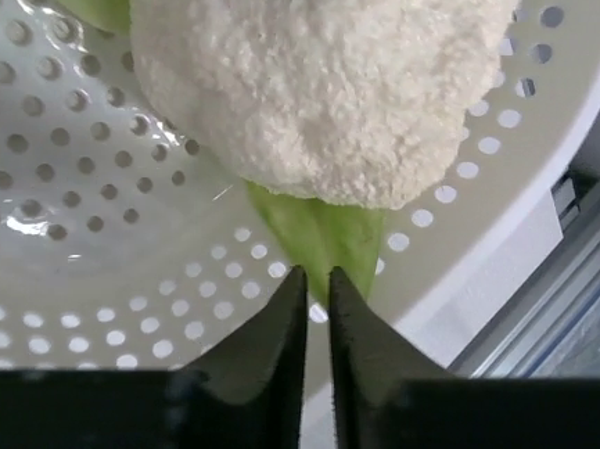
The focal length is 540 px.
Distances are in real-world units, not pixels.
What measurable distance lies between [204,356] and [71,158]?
0.361 feet

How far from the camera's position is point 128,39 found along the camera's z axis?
0.175m

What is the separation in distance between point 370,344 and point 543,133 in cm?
11.4

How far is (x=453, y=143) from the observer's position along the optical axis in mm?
153

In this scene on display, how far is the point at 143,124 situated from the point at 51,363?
89 mm

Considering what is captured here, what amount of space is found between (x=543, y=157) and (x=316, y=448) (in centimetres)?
21.2

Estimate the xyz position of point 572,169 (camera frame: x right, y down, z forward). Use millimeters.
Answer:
(209, -42, 407)

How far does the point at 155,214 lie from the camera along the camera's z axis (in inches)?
7.91

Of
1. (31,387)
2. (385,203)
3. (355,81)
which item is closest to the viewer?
(31,387)

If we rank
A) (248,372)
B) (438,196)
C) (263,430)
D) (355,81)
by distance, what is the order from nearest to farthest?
(263,430) → (248,372) → (355,81) → (438,196)

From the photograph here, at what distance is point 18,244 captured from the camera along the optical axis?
0.588 ft

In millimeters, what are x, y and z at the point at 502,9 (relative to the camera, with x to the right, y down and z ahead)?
(53, -56, 141)

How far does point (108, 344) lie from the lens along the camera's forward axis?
19.3cm

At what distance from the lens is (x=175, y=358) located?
187 mm

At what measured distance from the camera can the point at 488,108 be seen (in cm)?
18.9

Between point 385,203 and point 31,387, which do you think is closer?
point 31,387

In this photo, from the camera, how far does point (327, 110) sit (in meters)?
0.135

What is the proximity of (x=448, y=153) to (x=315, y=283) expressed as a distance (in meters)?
0.054

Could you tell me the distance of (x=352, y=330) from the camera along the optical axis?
0.109 m

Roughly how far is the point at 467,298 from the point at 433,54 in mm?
234

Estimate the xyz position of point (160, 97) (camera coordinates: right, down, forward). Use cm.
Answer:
(-3.8, -3.5, 15.1)

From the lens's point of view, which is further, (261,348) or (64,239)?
(64,239)

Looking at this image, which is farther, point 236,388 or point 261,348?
point 261,348
